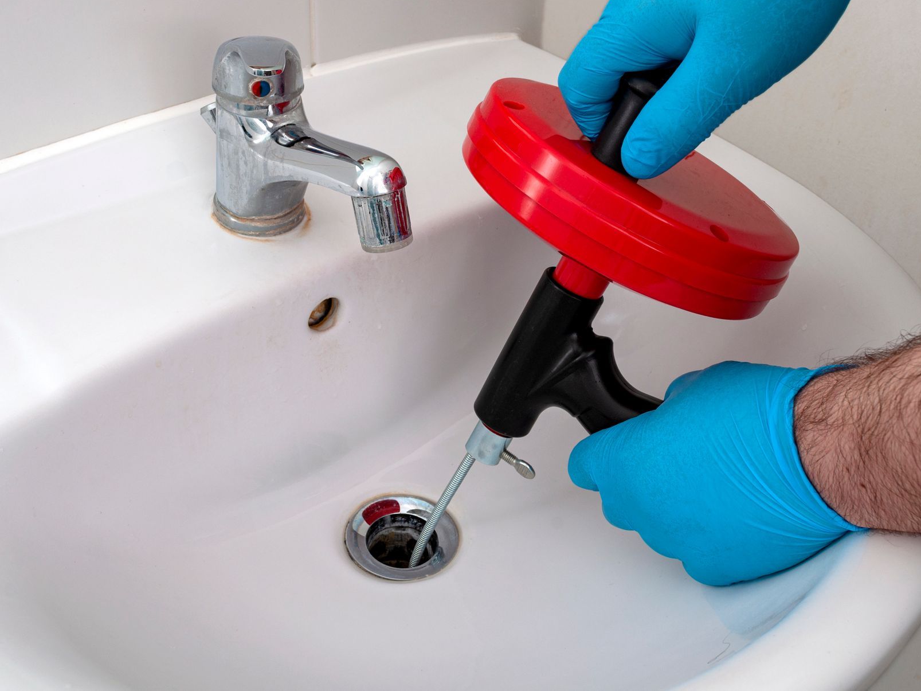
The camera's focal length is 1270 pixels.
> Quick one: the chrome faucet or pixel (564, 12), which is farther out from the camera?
The farther one is pixel (564, 12).
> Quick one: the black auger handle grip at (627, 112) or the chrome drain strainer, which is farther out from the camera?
The farther one is the chrome drain strainer.
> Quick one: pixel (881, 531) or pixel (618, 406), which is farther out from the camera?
The farther one is pixel (618, 406).
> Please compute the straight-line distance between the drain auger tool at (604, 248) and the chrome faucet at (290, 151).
roughly 189 mm
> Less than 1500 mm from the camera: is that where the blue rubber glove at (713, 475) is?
yes
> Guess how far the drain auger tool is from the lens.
I'd estimate 647 mm.
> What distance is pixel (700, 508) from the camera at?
It's roughly 691 mm from the lens.
